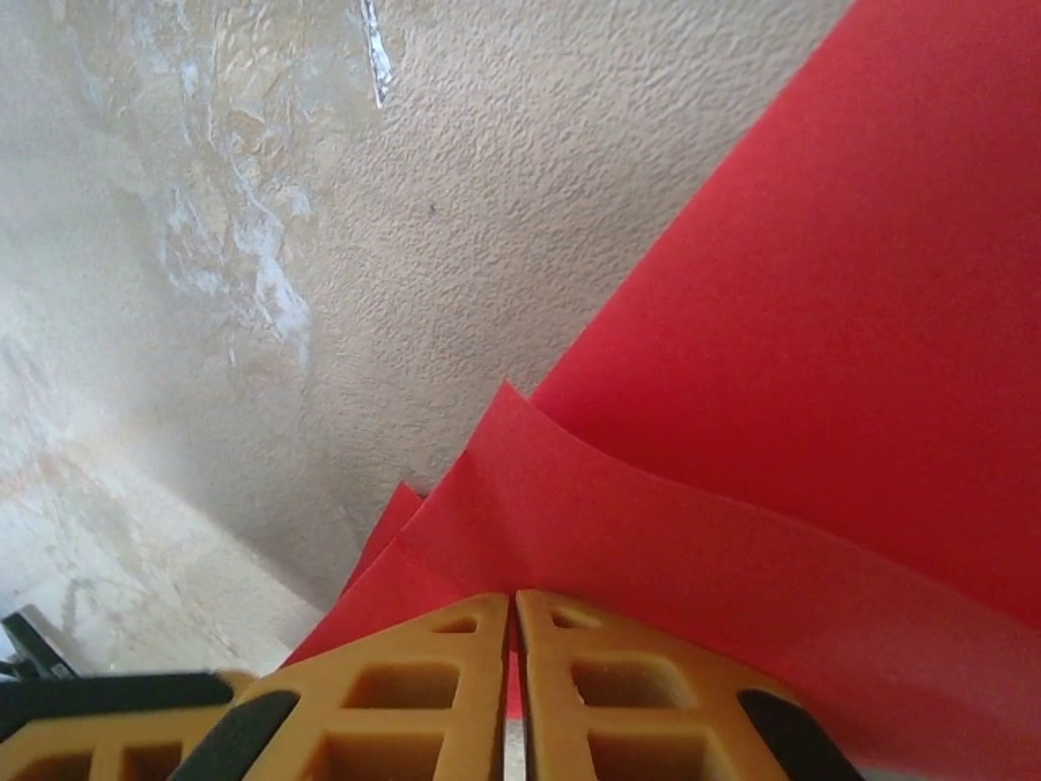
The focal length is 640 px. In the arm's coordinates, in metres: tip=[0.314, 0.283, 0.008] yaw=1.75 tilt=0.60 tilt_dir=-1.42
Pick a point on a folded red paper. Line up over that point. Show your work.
Folded red paper: at (814, 326)
Going straight down, the gripper lands at: (521, 617)
Offset right in the image ≈ 0.031 m
Offset up in the image ≈ 0.053 m
Image right, in the arm's axes = (cos(yaw), sin(yaw)) = (cos(1.75), sin(1.75)) = (-0.178, 0.984)
Image up, in the arm's axes = (-sin(yaw), cos(yaw)) = (-0.984, -0.178)
Move = offset right × image right + offset up × image up = 0.031 × (-0.178, 0.984) + 0.053 × (-0.984, -0.178) = (-0.058, 0.021) m
Target = tip + move = (0.314, 0.283) + (-0.058, 0.021) = (0.256, 0.304) m
Length of the move = √((-0.058)² + 0.021²) = 0.062 m
Already lined up (within 0.02 m)? 0.062 ≥ 0.02, so no
